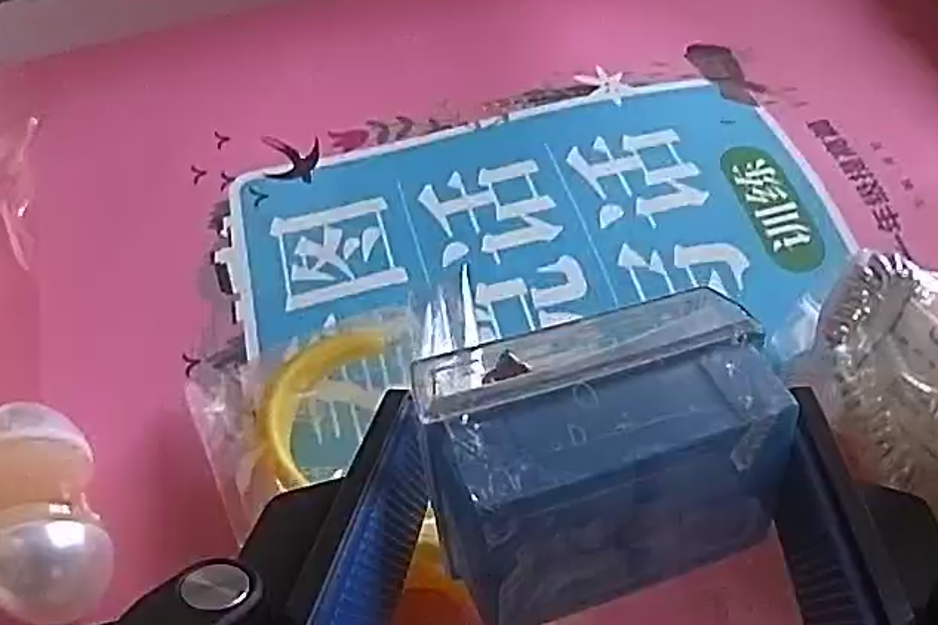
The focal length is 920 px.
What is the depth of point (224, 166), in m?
0.189
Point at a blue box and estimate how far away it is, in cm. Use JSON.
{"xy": [614, 452], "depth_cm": 9.7}
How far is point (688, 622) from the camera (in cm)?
13.3
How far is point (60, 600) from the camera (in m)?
0.112
